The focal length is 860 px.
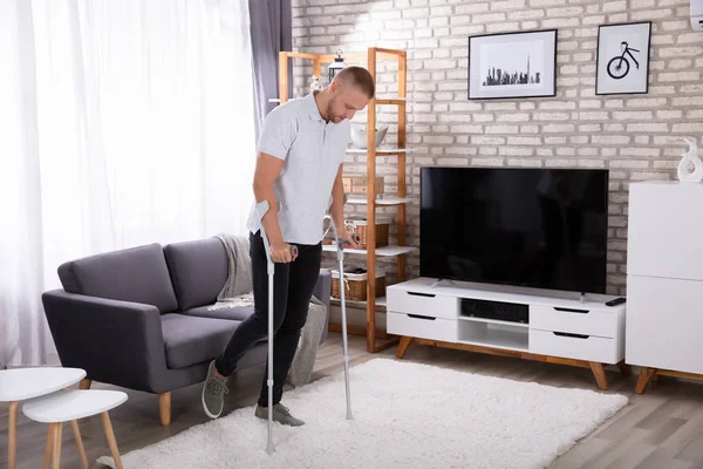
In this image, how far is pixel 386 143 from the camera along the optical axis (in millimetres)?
5824

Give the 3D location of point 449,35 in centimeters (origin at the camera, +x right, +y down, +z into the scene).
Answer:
(63, -127, 550)

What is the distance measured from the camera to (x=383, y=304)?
18.2ft

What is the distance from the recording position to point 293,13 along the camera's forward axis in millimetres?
6270

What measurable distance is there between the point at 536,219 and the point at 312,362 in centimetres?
151

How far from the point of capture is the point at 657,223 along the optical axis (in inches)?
170

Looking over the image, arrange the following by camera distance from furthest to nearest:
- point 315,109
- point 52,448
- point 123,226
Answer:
point 123,226, point 315,109, point 52,448

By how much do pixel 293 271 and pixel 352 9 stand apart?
2904 mm

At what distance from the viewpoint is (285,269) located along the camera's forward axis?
3531 millimetres

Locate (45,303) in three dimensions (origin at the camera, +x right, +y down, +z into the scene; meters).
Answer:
(-1.47, 0.33, 4.11)

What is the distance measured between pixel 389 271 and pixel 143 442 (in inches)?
103

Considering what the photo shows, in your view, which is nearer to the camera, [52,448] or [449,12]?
[52,448]

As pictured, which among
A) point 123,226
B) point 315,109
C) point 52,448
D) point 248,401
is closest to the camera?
point 52,448

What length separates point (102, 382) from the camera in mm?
4207

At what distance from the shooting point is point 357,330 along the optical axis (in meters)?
5.84

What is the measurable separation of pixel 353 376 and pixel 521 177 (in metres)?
1.48

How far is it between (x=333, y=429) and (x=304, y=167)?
117 centimetres

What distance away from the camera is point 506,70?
5.25 m

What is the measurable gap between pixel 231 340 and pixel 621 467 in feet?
5.55

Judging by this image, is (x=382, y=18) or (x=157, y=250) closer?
(x=157, y=250)

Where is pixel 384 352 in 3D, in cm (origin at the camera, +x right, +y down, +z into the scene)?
(21, 74, 542)

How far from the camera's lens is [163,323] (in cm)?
430

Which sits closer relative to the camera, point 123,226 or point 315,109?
point 315,109
